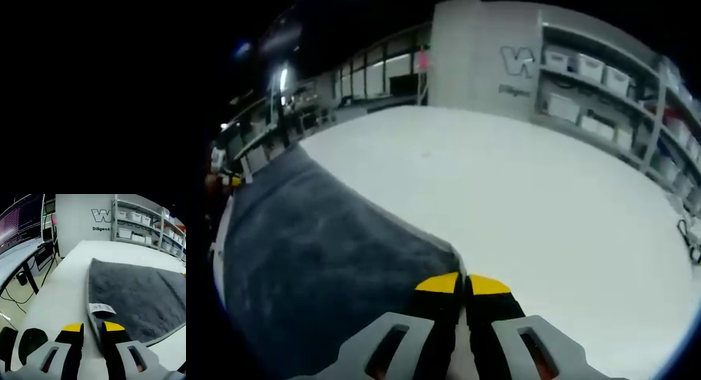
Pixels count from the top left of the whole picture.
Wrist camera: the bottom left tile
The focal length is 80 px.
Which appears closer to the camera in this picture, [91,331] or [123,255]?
[91,331]

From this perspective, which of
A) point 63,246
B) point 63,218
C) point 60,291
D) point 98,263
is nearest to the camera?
point 60,291

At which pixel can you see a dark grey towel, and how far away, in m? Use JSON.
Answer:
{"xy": [141, 298], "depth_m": 0.192}

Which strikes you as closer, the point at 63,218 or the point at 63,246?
the point at 63,218

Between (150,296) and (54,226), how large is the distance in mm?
2682

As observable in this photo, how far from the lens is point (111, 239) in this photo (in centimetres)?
213.6

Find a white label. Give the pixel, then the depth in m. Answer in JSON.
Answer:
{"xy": [100, 308], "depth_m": 0.162}

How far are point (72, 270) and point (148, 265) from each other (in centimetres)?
38.9

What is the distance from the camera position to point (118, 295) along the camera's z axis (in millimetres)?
203

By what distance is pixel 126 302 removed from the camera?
0.608 ft

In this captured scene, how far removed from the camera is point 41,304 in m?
0.182

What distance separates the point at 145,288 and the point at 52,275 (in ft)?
1.103

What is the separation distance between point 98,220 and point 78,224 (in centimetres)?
60.3

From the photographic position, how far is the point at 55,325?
0.144 metres

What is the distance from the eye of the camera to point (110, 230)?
211.1cm

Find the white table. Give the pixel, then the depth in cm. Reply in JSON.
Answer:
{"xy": [64, 294], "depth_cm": 21.1}

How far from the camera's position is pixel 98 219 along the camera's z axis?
187.1cm

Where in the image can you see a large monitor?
(17,223)

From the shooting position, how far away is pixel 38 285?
1.462 m

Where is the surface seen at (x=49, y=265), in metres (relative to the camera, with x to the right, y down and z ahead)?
(-1.298, -0.635, 2.130)

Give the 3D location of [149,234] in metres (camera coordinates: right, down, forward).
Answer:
(2.039, -1.878, 1.966)
